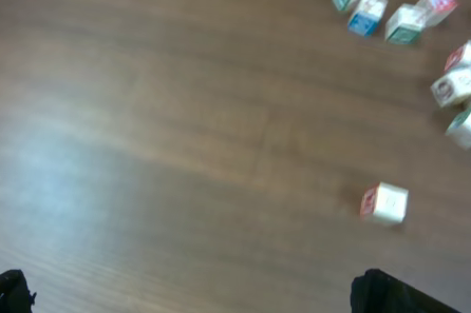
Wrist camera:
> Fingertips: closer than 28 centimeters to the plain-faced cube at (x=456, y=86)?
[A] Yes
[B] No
[B] No
